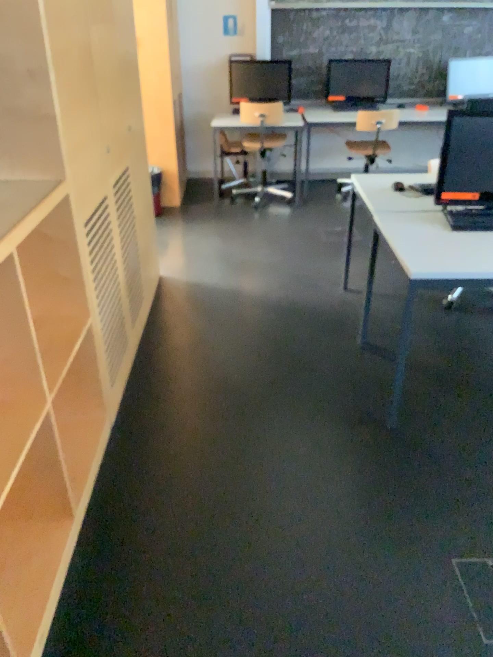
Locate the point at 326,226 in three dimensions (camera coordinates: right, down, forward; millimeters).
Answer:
(685, -811, 4711)

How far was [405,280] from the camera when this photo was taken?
2.05 m

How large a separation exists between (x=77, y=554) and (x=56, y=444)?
1.25ft

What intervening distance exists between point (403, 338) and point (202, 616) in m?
1.23

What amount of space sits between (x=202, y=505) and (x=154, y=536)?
0.21 meters

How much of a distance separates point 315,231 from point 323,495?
2.94m

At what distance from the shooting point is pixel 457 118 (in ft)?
7.49

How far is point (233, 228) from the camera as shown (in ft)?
15.3

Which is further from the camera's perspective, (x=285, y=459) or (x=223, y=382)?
(x=223, y=382)

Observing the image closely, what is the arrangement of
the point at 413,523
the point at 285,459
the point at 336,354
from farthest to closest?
1. the point at 336,354
2. the point at 285,459
3. the point at 413,523

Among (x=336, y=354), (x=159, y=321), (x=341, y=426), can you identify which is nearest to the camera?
(x=341, y=426)

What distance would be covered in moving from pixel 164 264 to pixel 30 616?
273cm

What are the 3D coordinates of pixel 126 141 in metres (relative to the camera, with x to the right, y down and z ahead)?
(-0.63, -0.96, 2.94)

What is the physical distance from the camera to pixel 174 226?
4727 mm

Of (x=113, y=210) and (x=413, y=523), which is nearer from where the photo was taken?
(x=413, y=523)

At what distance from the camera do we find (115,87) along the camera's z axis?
263cm

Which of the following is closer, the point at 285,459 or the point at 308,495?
the point at 308,495

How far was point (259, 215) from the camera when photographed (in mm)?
4980

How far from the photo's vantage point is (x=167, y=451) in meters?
2.25

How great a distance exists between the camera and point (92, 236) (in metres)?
2.16

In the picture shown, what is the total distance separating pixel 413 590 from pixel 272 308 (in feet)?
6.36

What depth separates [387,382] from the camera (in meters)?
2.69

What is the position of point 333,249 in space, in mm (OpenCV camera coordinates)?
(677, -555, 4250)
